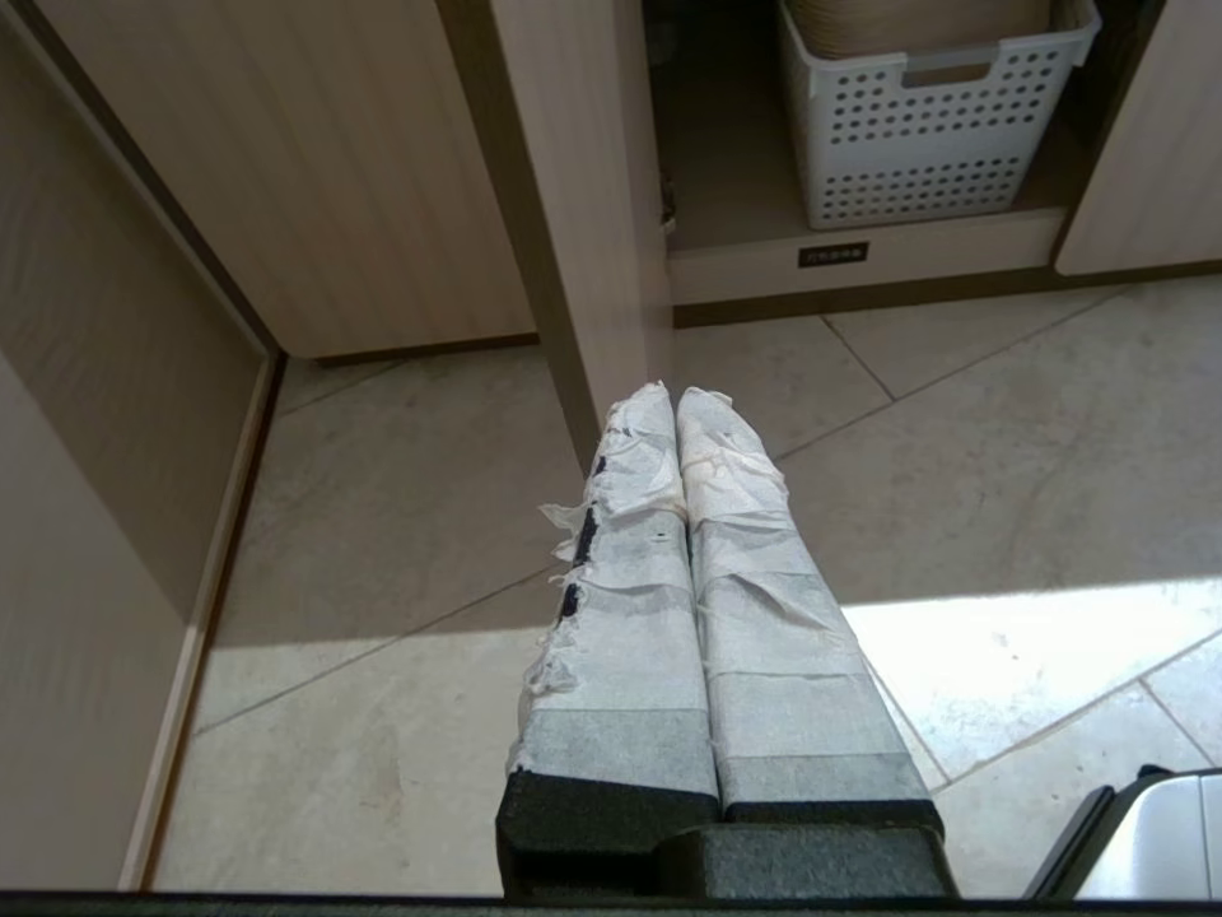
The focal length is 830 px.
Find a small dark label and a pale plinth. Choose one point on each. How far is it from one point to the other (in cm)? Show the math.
Small dark label: at (831, 254), depth ≈ 86.3 cm
Pale plinth: at (936, 247), depth ≈ 86.4 cm
Gap in the image plane ≈ 11.1 cm
Depth gap = 86.4 − 86.3 = 0.1 cm
Distance = √(gap in the image plane² + depth gap²) = √(11.1² + 0.1²) = 11.1 cm
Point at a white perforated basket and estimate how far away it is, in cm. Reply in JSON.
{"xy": [920, 140], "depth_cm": 81.4}
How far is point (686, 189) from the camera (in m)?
0.972
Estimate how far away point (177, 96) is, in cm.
67.2
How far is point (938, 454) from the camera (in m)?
0.831
